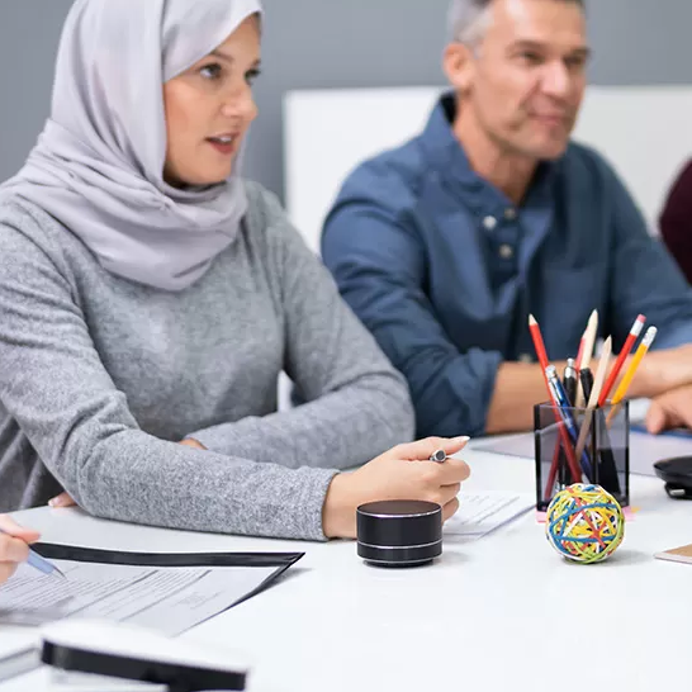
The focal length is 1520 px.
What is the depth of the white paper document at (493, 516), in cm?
158.8
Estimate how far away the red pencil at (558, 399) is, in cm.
160.1
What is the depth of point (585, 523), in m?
1.370
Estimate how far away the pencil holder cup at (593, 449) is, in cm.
160.3
